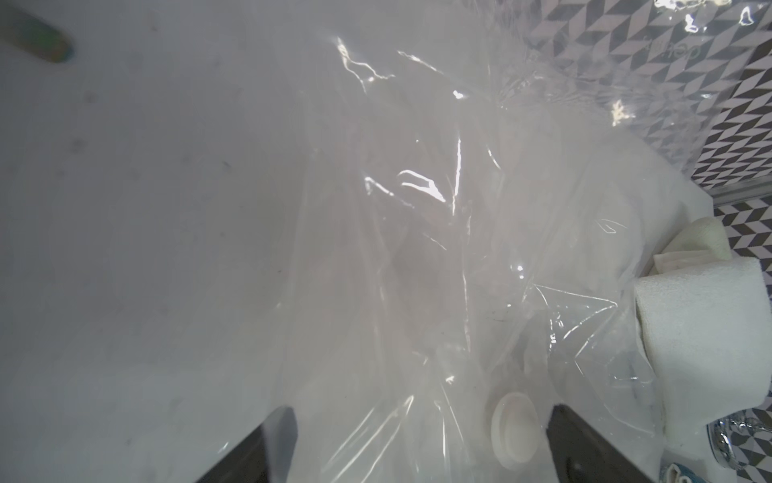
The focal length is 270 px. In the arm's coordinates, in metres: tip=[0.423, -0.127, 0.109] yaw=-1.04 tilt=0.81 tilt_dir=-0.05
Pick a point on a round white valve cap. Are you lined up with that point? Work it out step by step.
Round white valve cap: pixel (516, 422)
Going straight down, the gripper lands at: (329, 359)
Error right in the image ≈ 0.168 m
Error up in the image ≈ -0.065 m
Image right, in the arm's axes = (cos(yaw), sin(yaw)) = (cos(-1.04), sin(-1.04)) = (0.506, -0.862)
Image up, in the arm's axes = (-sin(yaw), cos(yaw)) = (0.862, 0.506)
Move = error right × image right + error up × image up = 0.168 × (0.506, -0.862) + (-0.065) × (0.862, 0.506) = (0.029, -0.178) m
New position = tip + move = (0.423, -0.127) + (0.029, -0.178) = (0.452, -0.305) m
Length of the move = √(0.029² + (-0.178)²) = 0.180 m
Lined up (within 0.02 m)? 0.180 ≥ 0.02, so no
